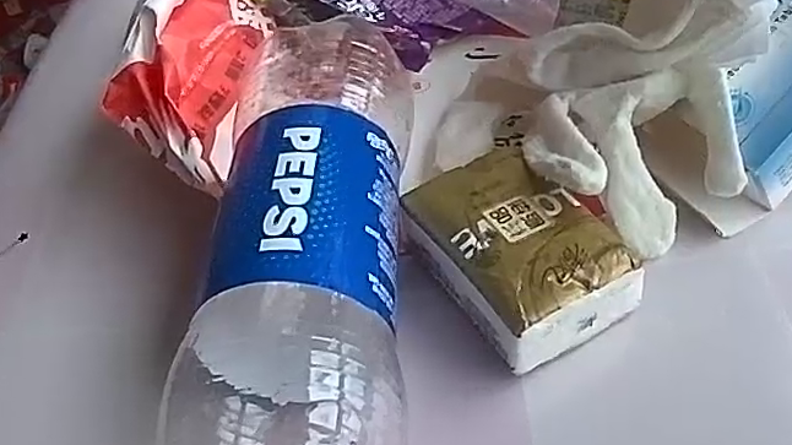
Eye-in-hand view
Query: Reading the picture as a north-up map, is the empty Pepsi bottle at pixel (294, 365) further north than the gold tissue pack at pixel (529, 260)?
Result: no
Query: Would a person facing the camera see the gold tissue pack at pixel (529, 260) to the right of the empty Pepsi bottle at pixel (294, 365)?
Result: no
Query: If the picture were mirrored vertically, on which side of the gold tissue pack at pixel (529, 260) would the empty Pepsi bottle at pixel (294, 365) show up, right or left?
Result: left
